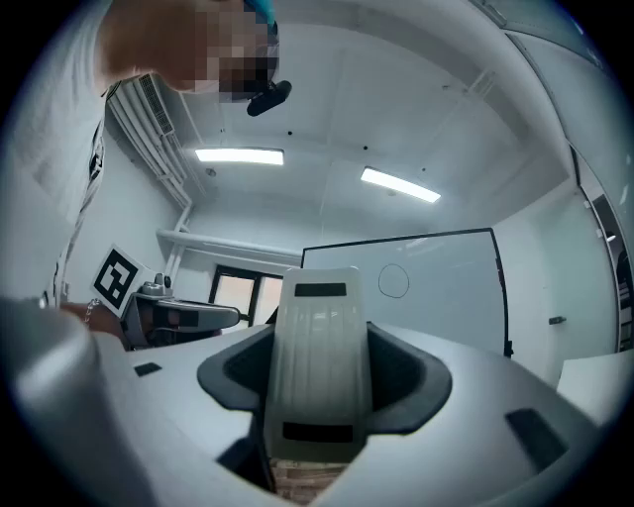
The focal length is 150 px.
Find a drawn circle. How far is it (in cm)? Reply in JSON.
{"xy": [392, 277], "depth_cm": 71.7}
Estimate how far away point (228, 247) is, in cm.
215.5
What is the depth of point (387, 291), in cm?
70.5
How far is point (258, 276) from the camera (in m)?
2.729
